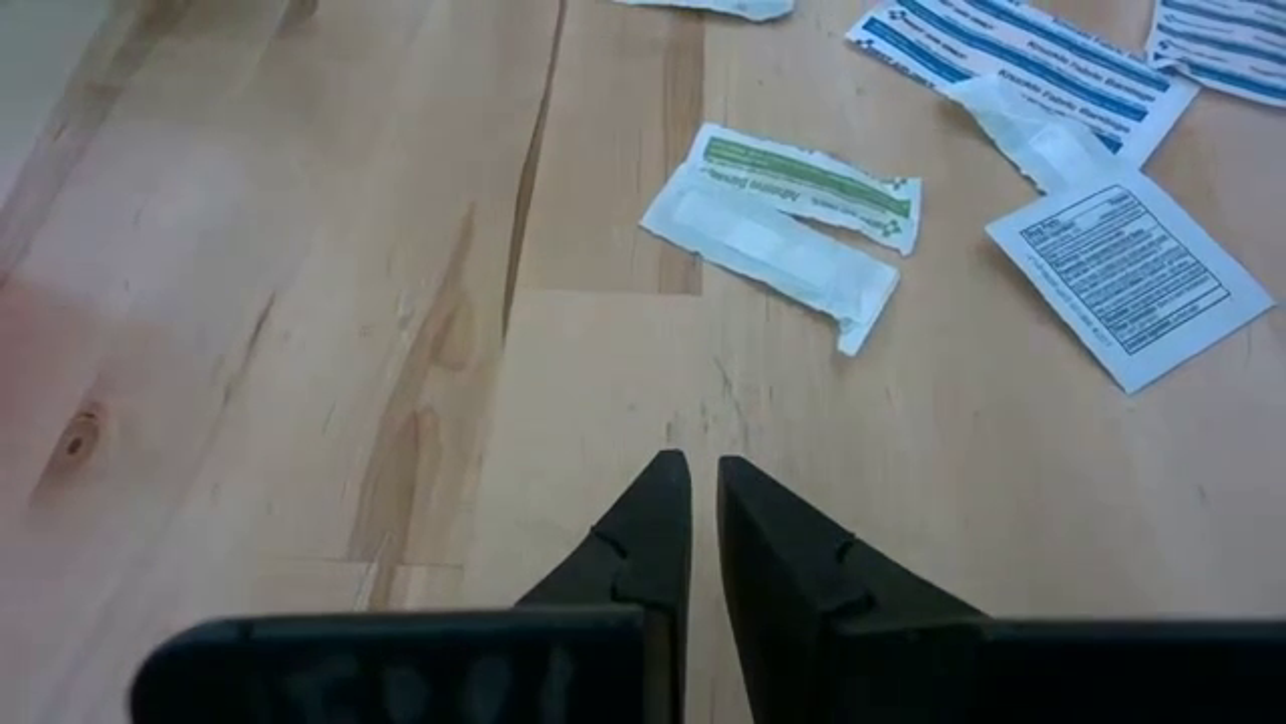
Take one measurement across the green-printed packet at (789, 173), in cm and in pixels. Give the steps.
True span ≈ 6.0 cm
Edge pixels: (696, 140), (917, 219)
Span in the image = √((917 − 696)² + (219 − 140)²) = 235 px
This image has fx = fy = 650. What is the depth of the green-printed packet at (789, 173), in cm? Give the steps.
Distance = focal length × true span ÷ span in the image = 650 × 6.0 ÷ 235 = 16.6 cm
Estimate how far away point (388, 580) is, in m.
0.119
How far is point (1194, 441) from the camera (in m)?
0.133
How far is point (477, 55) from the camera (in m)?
0.192
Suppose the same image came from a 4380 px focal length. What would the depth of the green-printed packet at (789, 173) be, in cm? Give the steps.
Distance = focal length × true span ÷ span in the image = 4380 × 6.0 ÷ 235 = 111.8 cm
